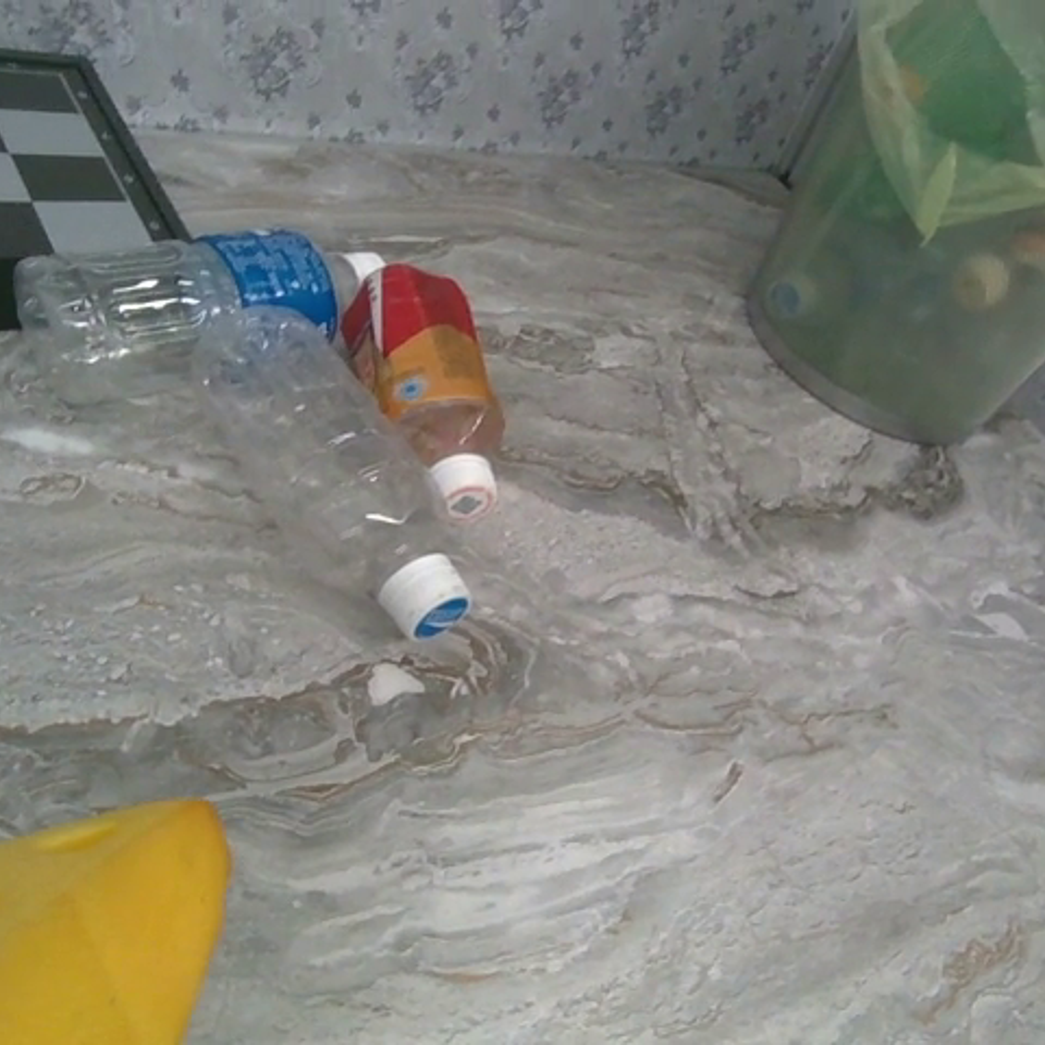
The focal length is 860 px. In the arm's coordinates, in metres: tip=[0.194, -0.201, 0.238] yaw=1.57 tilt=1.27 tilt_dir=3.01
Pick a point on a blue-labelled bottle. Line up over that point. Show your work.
Blue-labelled bottle: at (173, 294)
Spot straight below the gripper: below the picture
Offset right in the picture ≈ -0.154 m
Offset up in the picture ≈ 0.282 m
Picture right, in the arm's axes = (cos(yaw), sin(yaw)) = (cos(1.57), sin(1.57)) = (0.001, 1.000)
Picture up, in the arm's axes = (-sin(yaw), cos(yaw)) = (-1.000, 0.001)
Move = offset right · picture right + offset up · picture up = -0.154 · (0.001, 1.000) + 0.282 · (-1.000, 0.001) = (-0.282, -0.154) m
Target = tip + move = (0.194, -0.201) + (-0.282, -0.154) = (-0.088, -0.355) m
Distance to move = √((-0.282)² + (-0.154)²) = 0.321 m
Lined up before the move (within 0.02 m)? 0.321 ≥ 0.02, so no
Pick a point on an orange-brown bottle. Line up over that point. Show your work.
Orange-brown bottle: at (421, 371)
Spot straight below the gripper: below the picture
Offset right in the picture ≈ -0.047 m
Offset up in the picture ≈ 0.283 m
Picture right, in the arm's axes = (cos(yaw), sin(yaw)) = (cos(1.57), sin(1.57)) = (0.001, 1.000)
Picture up, in the arm's axes = (-sin(yaw), cos(yaw)) = (-1.000, 0.001)
Move = offset right · picture right + offset up · picture up = -0.047 · (0.001, 1.000) + 0.283 · (-1.000, 0.001) = (-0.283, -0.047) m
Target = tip + move = (0.194, -0.201) + (-0.283, -0.047) = (-0.089, -0.248) m
Distance to move = √((-0.283)² + (-0.047)²) = 0.287 m
Lined up before the move (within 0.02 m)? 0.287 ≥ 0.02, so no
